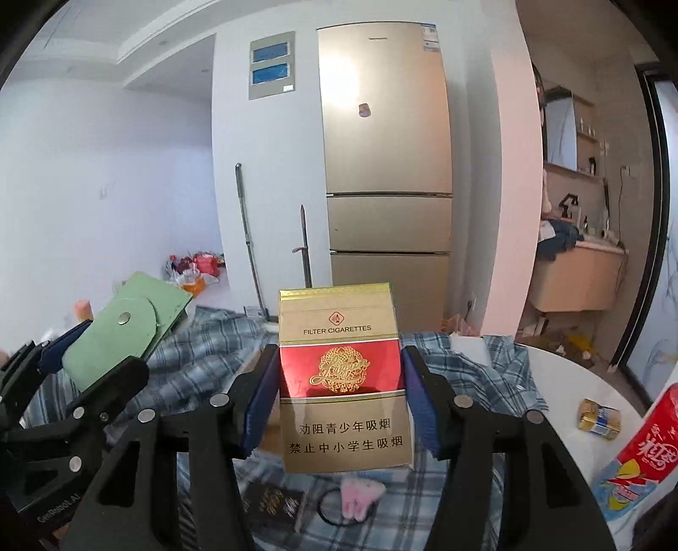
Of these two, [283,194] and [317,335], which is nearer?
[317,335]

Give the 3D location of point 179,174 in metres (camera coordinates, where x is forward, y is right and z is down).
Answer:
(2.553, -1.928, -1.319)

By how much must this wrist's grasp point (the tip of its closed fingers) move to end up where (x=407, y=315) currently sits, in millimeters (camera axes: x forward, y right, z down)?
(1044, 318, 114)

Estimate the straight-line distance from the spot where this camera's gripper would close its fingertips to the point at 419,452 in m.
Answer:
0.231

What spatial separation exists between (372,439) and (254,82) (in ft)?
6.316

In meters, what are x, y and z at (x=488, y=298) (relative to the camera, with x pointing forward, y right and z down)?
(1.152, 0.754, 0.076)

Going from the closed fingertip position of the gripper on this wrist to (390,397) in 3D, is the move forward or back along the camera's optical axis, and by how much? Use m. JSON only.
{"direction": "back", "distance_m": 0.028}

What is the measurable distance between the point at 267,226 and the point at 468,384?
1596 mm

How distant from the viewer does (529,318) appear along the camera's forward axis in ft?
4.878

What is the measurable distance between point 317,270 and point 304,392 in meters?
1.640

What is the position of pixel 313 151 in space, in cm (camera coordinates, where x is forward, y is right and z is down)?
(143.9, -14.7, -79.9)

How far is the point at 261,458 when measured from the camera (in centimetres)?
23.7

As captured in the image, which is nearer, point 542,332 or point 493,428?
point 493,428

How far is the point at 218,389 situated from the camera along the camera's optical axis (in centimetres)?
35.3

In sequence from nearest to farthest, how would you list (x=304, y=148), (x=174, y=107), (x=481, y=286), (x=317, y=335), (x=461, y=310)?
1. (x=317, y=335)
2. (x=481, y=286)
3. (x=304, y=148)
4. (x=461, y=310)
5. (x=174, y=107)

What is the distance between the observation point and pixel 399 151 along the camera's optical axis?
912 millimetres

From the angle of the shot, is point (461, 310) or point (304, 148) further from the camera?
point (461, 310)

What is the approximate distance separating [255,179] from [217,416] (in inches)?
68.41

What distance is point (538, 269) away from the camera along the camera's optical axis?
108.2 centimetres

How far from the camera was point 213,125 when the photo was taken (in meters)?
1.447

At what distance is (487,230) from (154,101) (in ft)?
11.264

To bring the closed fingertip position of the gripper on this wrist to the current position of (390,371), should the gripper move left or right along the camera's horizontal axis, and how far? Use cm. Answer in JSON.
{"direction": "right", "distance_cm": 2.1}

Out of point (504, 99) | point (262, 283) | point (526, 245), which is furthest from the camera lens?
point (262, 283)

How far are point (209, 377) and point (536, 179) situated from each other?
1.381 metres

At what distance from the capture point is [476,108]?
1.037m

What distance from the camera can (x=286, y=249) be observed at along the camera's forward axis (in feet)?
5.630

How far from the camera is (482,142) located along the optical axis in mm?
1075
